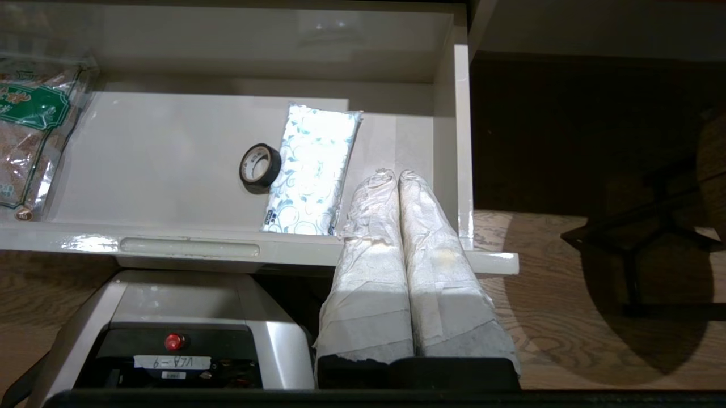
farther target (pixel <205, 161>, pixel <579, 129>):
pixel <579, 129>
pixel <584, 287> → pixel <22, 326> length (centimetres):
133.4
pixel <22, 326> distance from lens (centimetres):
85.7
pixel <557, 72> vs pixel <404, 48> farther:
pixel <557, 72>
closer to camera (pixel <584, 287> vs pixel <46, 234>):
pixel <46, 234>
Distance (pixel <557, 72>, pixel <46, 234>) (centimetres):
114.7
